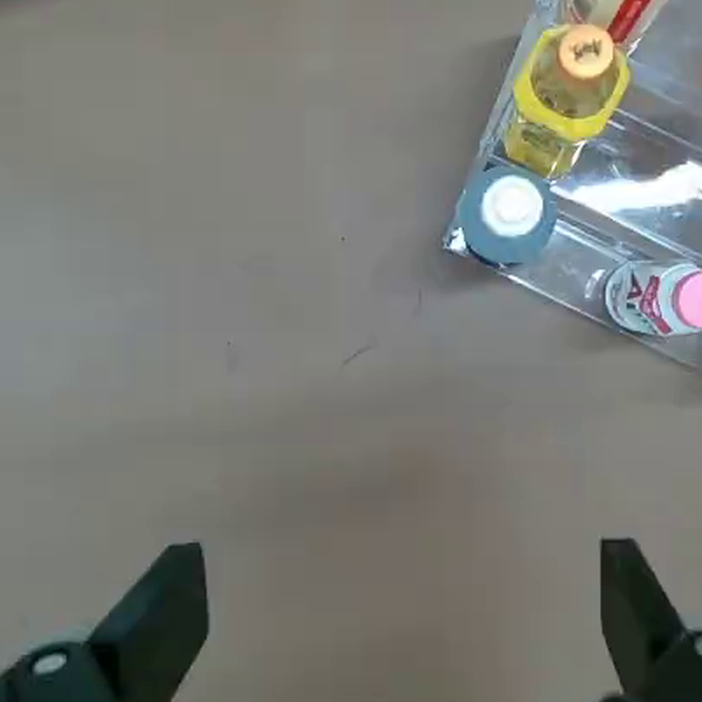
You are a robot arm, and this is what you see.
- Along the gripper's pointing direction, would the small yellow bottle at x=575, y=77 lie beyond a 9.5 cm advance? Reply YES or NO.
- YES
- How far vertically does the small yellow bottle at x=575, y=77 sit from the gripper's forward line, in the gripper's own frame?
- up: 15.0 cm
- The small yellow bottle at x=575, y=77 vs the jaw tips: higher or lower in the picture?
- higher
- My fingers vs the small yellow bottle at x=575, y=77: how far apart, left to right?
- right: 7.4 cm
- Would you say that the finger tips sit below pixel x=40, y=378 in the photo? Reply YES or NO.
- YES
